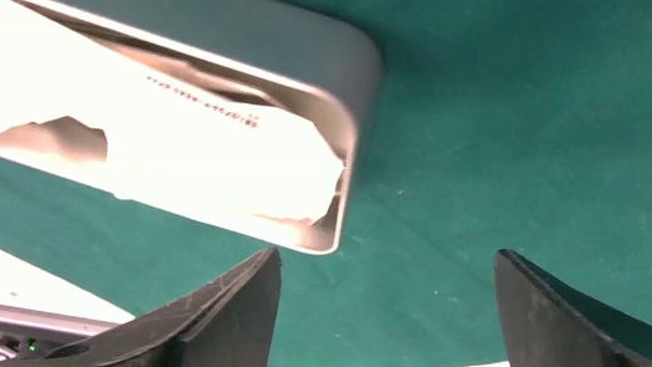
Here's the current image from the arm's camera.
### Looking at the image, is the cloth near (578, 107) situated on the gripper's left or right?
Right

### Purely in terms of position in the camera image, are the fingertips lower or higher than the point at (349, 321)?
Higher

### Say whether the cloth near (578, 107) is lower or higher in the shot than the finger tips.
Higher

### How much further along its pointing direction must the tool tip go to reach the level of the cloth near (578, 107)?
1.1in

